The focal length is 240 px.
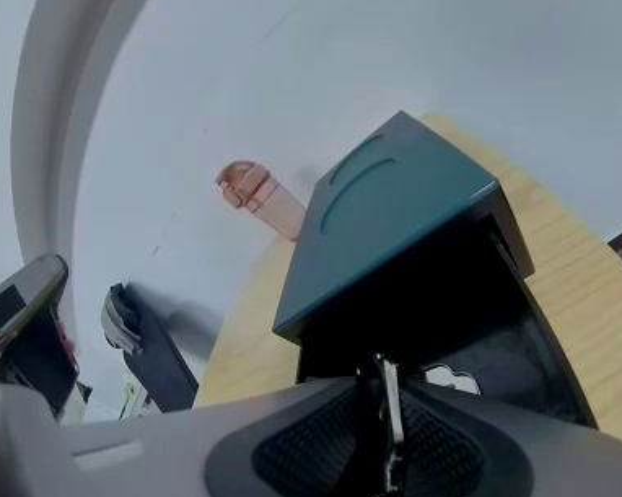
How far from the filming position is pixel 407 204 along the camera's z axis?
124 millimetres

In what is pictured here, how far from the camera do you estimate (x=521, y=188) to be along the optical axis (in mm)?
141

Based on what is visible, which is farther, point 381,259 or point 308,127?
point 308,127

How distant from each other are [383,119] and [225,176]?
316mm

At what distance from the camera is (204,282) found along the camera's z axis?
33.32 inches

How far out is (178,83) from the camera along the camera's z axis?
0.479 meters

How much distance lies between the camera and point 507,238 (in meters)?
0.093

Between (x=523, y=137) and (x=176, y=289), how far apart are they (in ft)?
3.771

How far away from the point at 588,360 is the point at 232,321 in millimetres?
566

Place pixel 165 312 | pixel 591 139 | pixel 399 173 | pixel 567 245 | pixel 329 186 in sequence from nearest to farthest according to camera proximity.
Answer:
pixel 567 245
pixel 399 173
pixel 329 186
pixel 591 139
pixel 165 312

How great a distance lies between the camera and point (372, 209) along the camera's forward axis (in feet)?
0.507

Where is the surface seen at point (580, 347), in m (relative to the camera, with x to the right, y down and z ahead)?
(0.115, 0.044, 0.061)

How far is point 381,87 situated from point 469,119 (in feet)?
0.625

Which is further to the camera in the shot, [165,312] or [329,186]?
[165,312]

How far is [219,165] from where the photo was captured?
0.580 meters

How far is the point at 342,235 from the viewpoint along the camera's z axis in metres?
0.163

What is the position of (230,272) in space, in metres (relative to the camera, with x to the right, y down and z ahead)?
(-0.256, 0.075, 0.793)

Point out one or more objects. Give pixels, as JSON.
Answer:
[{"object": "container", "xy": [510, 326]}]
